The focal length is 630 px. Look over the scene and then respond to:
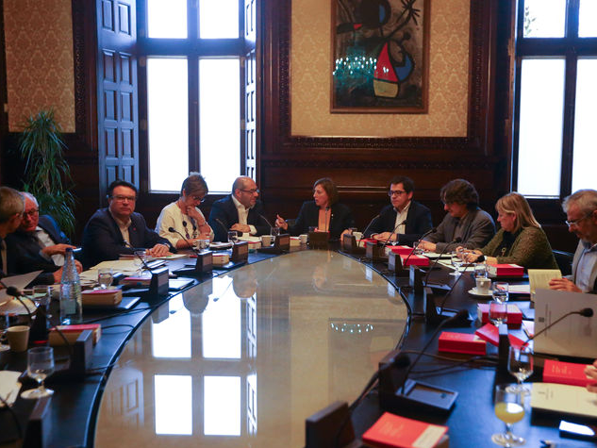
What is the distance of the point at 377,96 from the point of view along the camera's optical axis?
22.9 ft

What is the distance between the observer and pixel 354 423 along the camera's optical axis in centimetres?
160

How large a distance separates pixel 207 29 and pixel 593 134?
4789mm

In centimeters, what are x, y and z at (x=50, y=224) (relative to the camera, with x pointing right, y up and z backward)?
(-172, -1, -444)

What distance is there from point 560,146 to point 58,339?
21.1 ft

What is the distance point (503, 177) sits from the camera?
22.7 ft

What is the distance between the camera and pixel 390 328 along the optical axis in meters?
2.64

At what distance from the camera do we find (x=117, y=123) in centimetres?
729

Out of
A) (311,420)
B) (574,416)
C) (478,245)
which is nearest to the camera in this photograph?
(311,420)

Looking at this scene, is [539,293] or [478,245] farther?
[478,245]

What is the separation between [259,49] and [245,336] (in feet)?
16.8

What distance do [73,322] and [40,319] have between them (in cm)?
31

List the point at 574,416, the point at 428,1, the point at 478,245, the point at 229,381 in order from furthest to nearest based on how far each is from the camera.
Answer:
the point at 428,1 → the point at 478,245 → the point at 229,381 → the point at 574,416

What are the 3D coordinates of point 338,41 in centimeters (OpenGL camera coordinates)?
(44, 203, -695)

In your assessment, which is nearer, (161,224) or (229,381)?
(229,381)

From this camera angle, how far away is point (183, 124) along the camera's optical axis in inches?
312

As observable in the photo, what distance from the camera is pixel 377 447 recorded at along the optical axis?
4.59 ft

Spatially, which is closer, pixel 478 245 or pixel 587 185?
pixel 478 245

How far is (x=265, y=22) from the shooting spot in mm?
6985

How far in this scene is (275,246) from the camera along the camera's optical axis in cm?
496

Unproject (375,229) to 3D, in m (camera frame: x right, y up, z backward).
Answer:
(0.73, -0.05, -5.86)

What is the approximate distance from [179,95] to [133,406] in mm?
6509

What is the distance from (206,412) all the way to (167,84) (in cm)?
664
